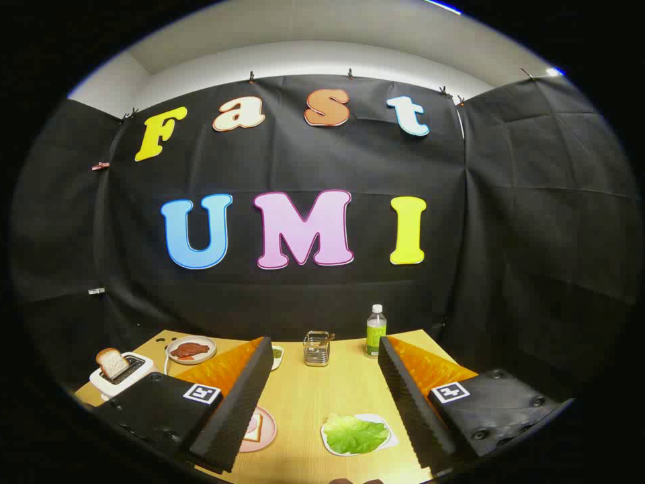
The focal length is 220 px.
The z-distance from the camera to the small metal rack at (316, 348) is 23 inches.
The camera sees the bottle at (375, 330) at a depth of 23 inches.
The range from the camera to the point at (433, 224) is 34 inches.
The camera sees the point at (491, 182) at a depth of 30 inches.
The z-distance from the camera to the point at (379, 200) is 33 inches.
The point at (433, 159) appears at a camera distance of 34 inches.
